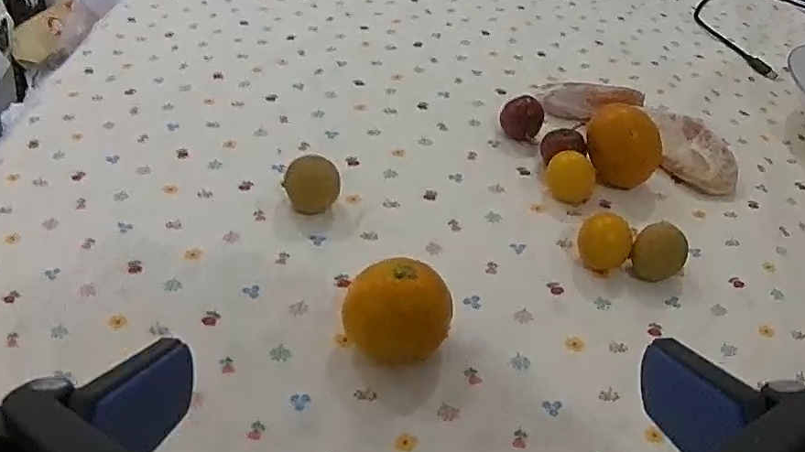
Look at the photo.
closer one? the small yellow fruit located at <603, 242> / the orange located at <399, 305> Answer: The orange is the nearer one.
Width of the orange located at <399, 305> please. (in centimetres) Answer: Roughly 4 cm.
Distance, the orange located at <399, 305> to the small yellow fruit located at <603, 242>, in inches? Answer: I'd say 4 in.
